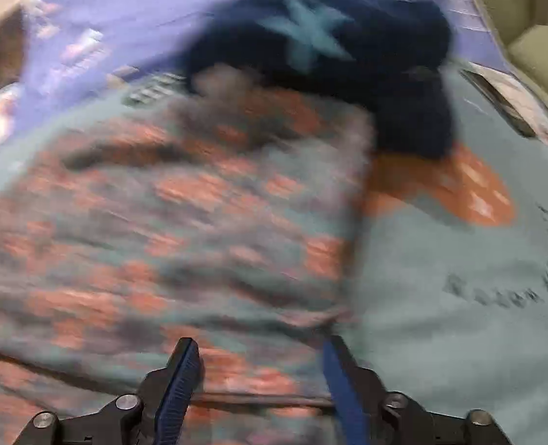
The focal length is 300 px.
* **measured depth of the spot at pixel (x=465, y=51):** 52.6 centimetres
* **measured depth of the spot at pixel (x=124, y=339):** 12.8 centimetres
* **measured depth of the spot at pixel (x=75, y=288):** 15.2 centimetres
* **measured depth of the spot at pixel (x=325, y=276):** 13.3 centimetres
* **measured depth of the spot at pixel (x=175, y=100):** 20.0 centimetres
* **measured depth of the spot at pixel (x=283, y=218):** 16.2 centimetres
